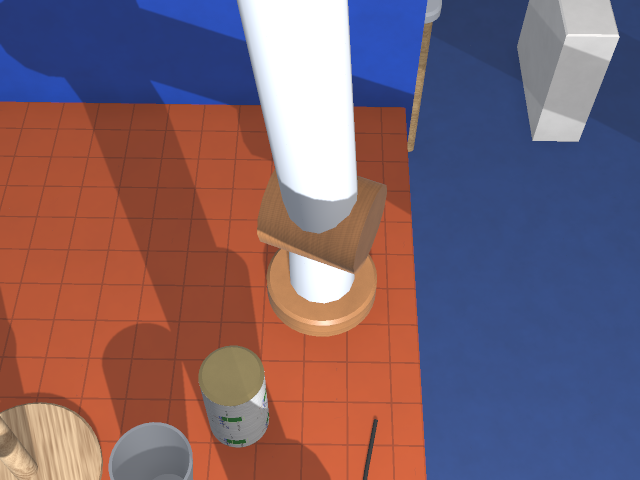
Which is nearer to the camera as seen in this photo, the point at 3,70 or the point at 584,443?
the point at 3,70

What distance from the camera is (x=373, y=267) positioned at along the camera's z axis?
1034mm

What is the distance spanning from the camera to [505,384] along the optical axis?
186.3 centimetres

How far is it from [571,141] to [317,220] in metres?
1.566

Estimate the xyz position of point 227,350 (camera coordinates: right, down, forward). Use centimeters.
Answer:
(-9.4, 11.2, 87.3)

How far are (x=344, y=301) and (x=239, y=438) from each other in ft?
0.660

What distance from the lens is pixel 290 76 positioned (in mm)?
626

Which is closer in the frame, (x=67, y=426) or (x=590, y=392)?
(x=67, y=426)

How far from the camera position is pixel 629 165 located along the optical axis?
2204 millimetres

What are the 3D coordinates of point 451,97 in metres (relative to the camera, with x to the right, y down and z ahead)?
(0.356, -0.386, 2.332)

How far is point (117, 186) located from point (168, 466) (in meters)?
0.403

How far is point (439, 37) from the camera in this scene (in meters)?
2.462

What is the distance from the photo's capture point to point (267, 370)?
39.16 inches

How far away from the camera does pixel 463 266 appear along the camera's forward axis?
2.030 m

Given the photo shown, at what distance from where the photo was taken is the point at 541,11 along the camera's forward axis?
2.168 m

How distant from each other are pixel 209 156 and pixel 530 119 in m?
1.318

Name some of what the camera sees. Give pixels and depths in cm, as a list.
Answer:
- can (235, 395): 84.6 cm

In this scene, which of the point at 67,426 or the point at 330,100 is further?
the point at 67,426
